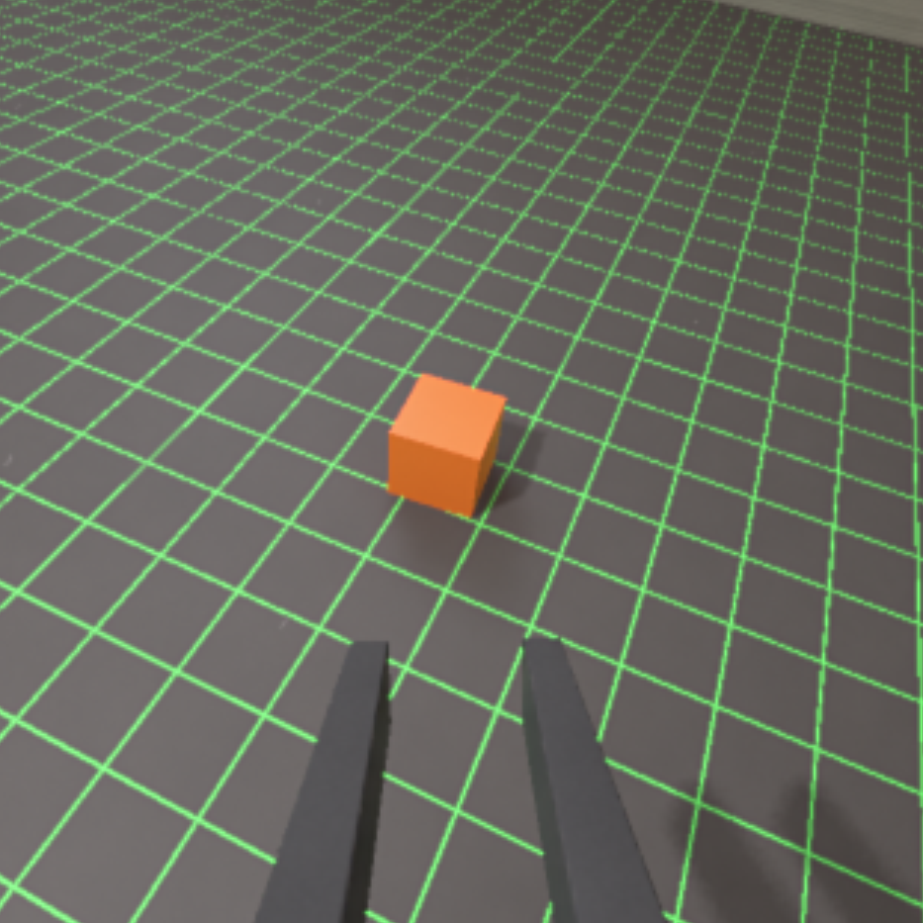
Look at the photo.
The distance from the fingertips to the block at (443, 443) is 15 centimetres.
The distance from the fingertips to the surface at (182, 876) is 13 centimetres.
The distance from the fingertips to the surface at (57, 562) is 19 centimetres.
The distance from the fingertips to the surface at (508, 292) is 29 centimetres.
